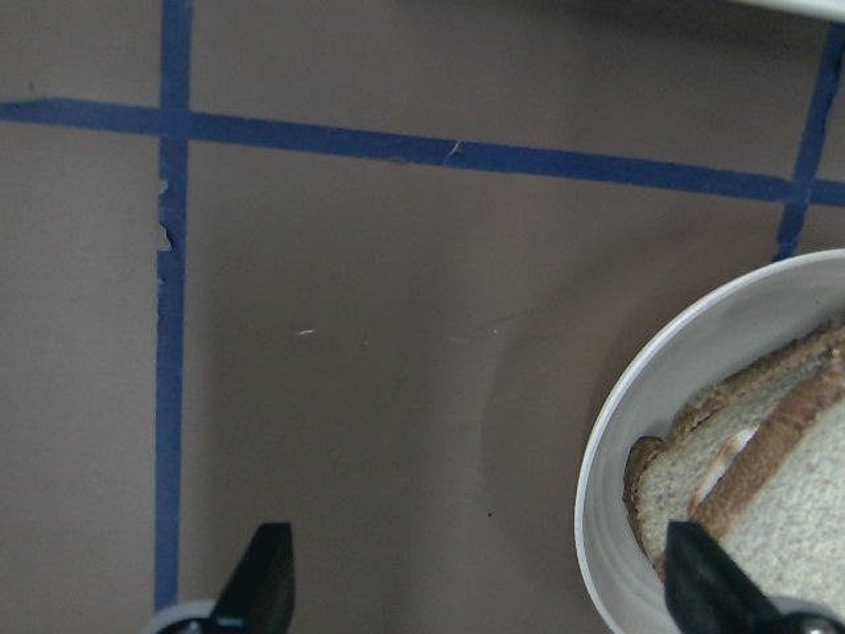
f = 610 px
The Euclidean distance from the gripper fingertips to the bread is 12.7 centimetres.
